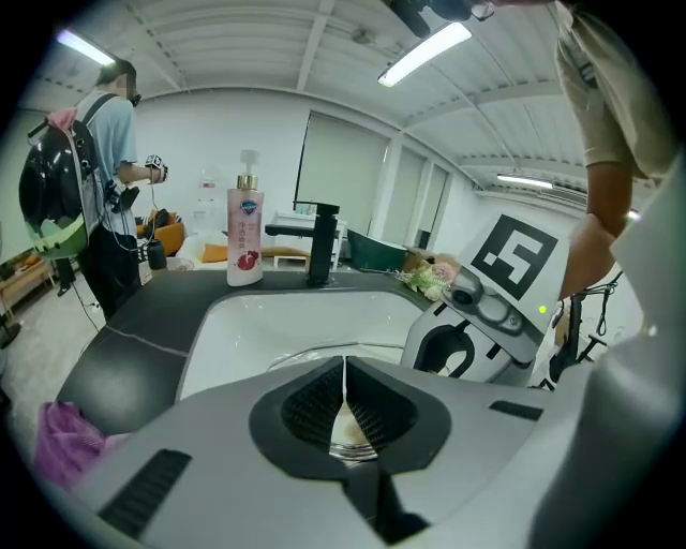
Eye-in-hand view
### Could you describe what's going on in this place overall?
A gripper is held over a white sink set in a dark countertop, with a black faucet and a pink pump bottle behind it. A second gripper with a black-and-white square marker is on the right, near someone's arm. On the left, a person wearing a backpack stands in a bright room with white walls and ceiling lights.

### i need the depth for the faucet at 319,241
Report lengths in cm.
34.5 cm

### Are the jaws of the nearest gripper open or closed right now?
The nearest gripper looks closed or almost closed, with its tips nearly together.

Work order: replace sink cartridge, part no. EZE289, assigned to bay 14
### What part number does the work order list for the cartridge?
EZE289

